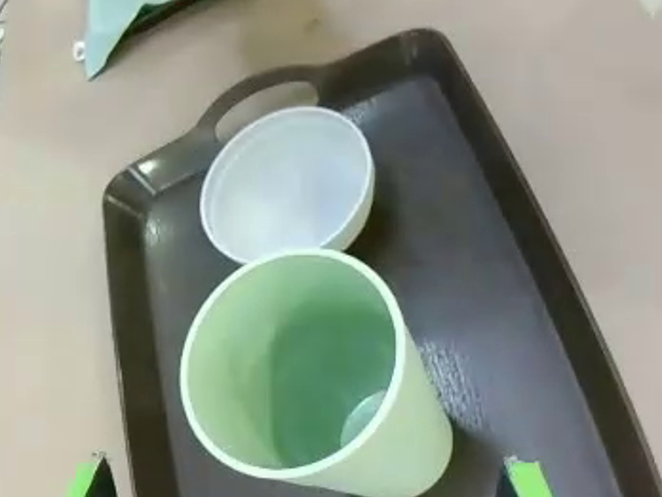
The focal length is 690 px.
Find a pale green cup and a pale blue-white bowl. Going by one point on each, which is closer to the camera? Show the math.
Pale green cup: pixel (311, 377), depth ≈ 34.4 cm
Pale blue-white bowl: pixel (292, 187), depth ≈ 46.8 cm
Comparison: 34.4 < 46.8
Closer: pale green cup
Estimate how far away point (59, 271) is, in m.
0.551
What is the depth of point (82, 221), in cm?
56.4
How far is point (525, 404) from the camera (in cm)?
36.0
